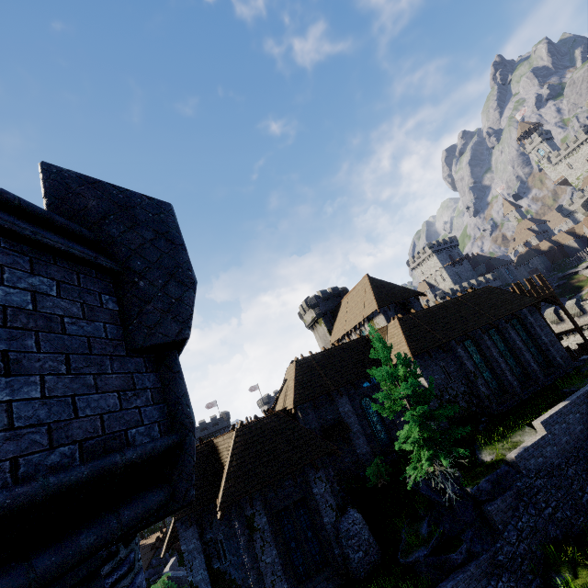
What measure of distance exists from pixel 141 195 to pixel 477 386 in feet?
83.7

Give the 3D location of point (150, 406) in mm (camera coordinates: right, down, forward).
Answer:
(-1265, 990, 2586)

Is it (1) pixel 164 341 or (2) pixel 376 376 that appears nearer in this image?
(1) pixel 164 341

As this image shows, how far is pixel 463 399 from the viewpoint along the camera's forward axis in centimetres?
2158

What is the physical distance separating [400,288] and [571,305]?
26.2 metres

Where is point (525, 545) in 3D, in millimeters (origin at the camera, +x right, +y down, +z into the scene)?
(10665, 11598, 13570)

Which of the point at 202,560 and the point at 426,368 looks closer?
the point at 202,560

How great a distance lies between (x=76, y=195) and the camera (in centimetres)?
310

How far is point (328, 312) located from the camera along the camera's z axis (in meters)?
48.7

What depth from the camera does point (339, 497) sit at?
1694 centimetres

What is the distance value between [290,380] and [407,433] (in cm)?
1049

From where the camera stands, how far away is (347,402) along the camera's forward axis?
72.9 feet

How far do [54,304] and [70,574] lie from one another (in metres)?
1.66

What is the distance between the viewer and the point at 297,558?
15.4 meters

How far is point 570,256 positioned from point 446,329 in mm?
82037

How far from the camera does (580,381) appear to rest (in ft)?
66.0

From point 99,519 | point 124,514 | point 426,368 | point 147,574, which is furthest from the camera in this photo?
point 147,574

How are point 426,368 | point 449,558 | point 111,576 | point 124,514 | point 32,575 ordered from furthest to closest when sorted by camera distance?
1. point 426,368
2. point 449,558
3. point 111,576
4. point 124,514
5. point 32,575

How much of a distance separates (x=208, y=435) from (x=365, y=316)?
46253 millimetres

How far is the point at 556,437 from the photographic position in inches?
662

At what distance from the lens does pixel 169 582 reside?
2242cm

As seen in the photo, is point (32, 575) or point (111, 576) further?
point (111, 576)

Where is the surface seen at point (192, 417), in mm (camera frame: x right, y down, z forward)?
(-979, 1191, 2834)
